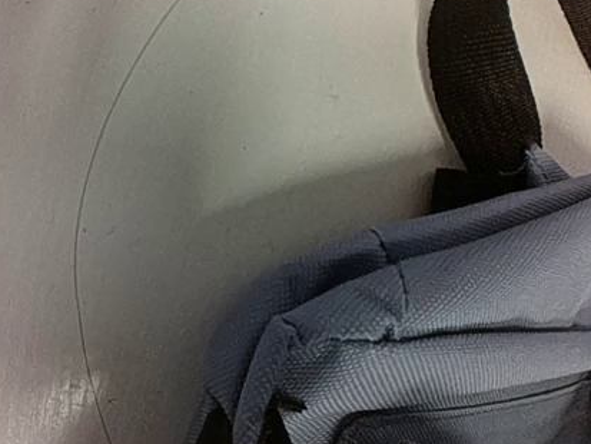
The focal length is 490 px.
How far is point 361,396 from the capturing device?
93 mm

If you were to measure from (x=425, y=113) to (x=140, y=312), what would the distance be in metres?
0.088

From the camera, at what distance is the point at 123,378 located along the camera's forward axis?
0.106 m

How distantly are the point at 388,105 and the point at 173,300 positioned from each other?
0.231 feet

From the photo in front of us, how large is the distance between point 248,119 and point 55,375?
73 mm

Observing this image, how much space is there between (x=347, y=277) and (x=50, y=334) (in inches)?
2.59

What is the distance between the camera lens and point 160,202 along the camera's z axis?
0.326ft

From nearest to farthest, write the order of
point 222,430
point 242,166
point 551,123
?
1. point 222,430
2. point 242,166
3. point 551,123

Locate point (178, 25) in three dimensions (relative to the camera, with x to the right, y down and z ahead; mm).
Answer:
(-23, -40, 91)

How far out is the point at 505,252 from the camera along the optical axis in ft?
0.342

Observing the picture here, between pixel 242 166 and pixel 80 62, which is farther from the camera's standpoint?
pixel 242 166

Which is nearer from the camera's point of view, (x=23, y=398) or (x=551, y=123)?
(x=23, y=398)

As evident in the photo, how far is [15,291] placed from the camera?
0.293 ft

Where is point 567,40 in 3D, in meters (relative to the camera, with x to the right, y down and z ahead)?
(0.100, -0.062, 0.150)

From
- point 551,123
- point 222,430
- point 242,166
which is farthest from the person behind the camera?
point 551,123

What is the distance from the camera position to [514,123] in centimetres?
12.3

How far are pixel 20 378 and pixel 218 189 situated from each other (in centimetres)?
6.3

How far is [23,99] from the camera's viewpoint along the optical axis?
0.265 feet

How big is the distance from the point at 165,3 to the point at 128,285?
0.197ft

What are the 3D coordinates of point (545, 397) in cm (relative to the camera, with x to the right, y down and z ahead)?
(8.5, 6.0, 14.5)

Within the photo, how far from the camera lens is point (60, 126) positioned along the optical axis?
8.6 cm

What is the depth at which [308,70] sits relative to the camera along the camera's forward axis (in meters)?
0.107

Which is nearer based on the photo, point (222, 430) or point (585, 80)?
point (222, 430)
